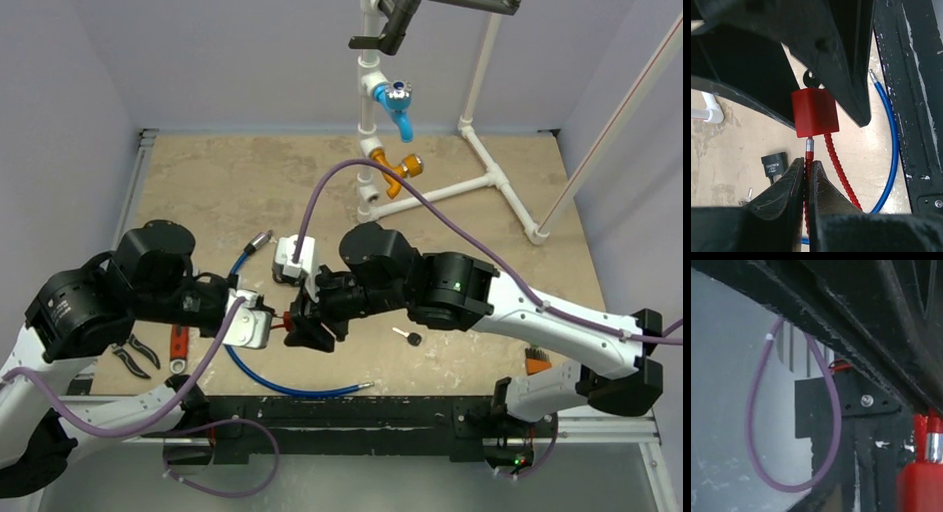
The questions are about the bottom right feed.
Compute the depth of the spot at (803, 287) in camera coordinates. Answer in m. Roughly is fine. 0.10 m
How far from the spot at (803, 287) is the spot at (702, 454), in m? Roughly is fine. 0.46 m
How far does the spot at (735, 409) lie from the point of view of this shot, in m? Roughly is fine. 0.53 m
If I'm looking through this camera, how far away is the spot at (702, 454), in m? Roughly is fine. 0.52 m
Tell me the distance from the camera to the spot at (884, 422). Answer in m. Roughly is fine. 0.47 m
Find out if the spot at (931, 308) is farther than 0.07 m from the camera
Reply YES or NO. YES
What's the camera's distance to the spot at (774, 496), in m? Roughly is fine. 0.48 m
